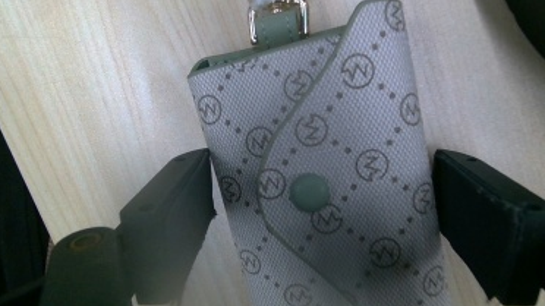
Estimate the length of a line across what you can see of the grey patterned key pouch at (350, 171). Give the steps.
Real span ≈ 6.0 cm
Edge pixels: (222, 195), (428, 158)
Span in pixels = √((428 - 222)² + (195 - 158)²) = 209 px
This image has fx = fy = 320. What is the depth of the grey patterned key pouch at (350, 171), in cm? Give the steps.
Distance from the camera = focal length × real span / span in pixels = 320 × 6.0 / 209 = 9.2 cm
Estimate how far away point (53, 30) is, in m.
0.116
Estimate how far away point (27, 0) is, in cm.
11.5
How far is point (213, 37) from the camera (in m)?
0.108
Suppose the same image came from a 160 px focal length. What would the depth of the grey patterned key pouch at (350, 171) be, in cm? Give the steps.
Distance from the camera = focal length × real span / span in pixels = 160 × 6.0 / 209 = 4.6 cm
